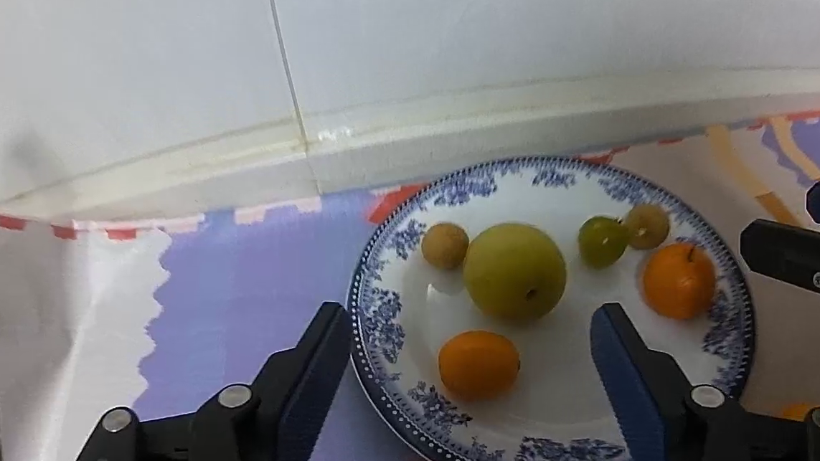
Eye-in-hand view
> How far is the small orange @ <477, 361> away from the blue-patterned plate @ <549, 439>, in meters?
0.047 meters or so.
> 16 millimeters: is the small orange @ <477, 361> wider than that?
Yes.
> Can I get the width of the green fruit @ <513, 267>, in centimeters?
Maybe 4.9 centimeters.
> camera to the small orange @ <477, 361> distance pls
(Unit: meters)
I'd say 0.176 meters.
